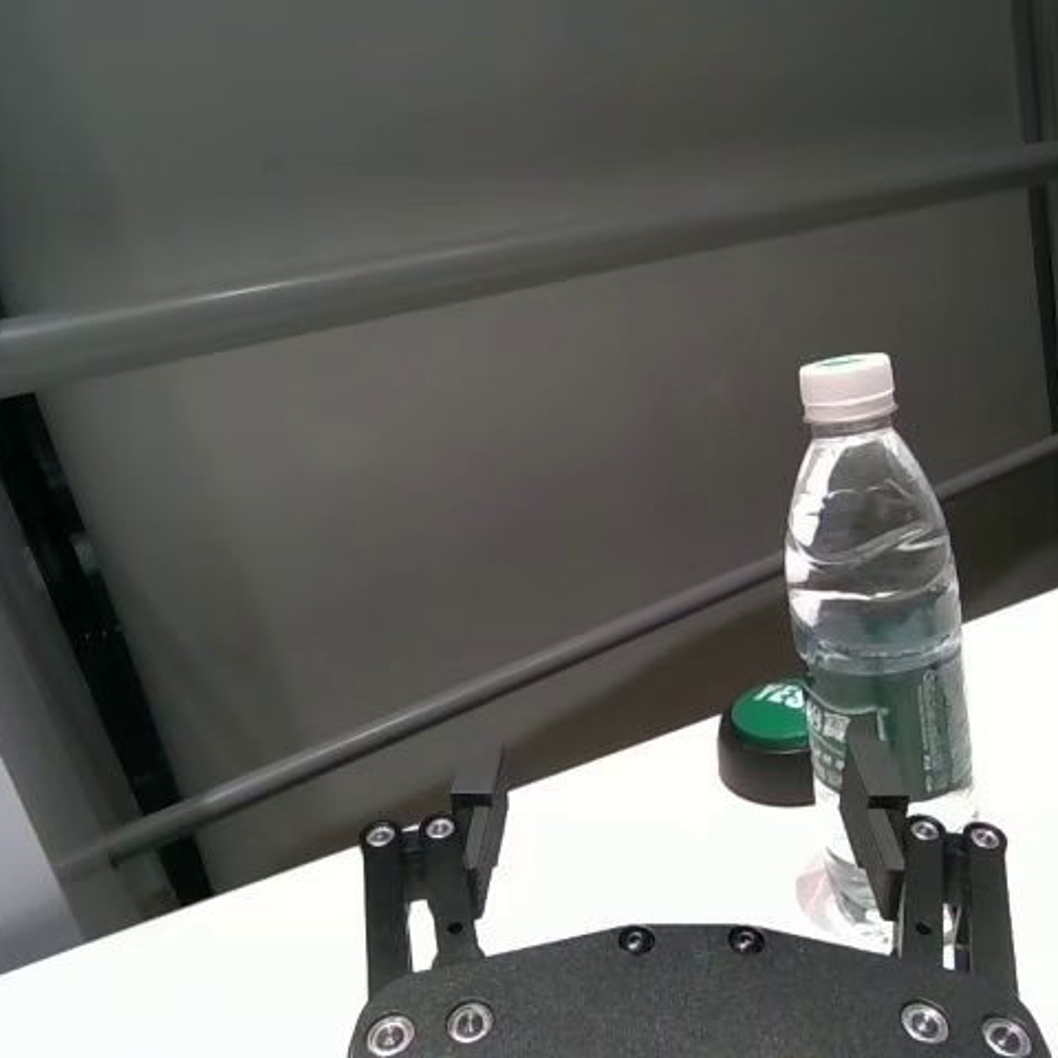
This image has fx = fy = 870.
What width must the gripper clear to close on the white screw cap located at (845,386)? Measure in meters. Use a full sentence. The real-world width of the white screw cap located at (845,386) is close to 0.032 m.
